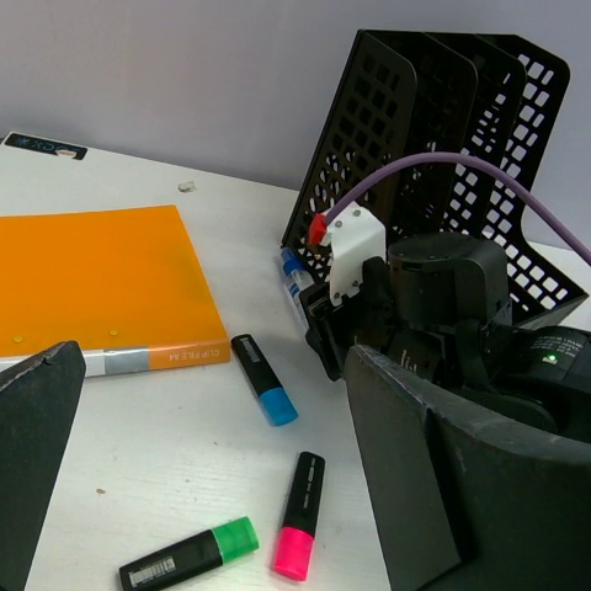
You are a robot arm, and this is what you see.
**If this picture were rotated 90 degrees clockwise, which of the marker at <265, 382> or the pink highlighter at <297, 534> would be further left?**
the pink highlighter

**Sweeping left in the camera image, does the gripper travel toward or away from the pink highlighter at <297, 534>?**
away from

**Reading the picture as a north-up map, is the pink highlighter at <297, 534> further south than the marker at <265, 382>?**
yes

